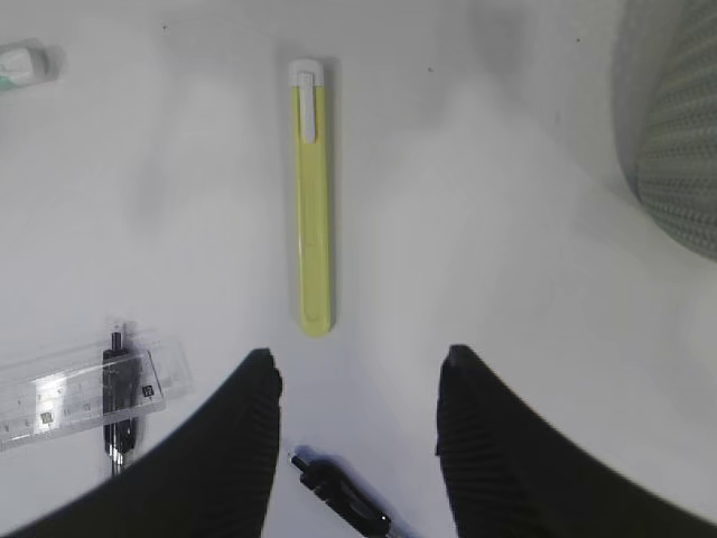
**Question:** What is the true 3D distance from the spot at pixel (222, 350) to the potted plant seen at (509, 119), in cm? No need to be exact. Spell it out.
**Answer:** potted plant not found

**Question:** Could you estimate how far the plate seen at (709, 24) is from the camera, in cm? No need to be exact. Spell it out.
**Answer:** not in view

**Question:** Locate the yellow knife with one point.
**Answer:** (312, 195)

**Question:** Compute the depth of the spot at pixel (598, 453) in camera coordinates. In cm, please. No need to be exact. Spell it out.
**Answer:** twenty-seven centimetres

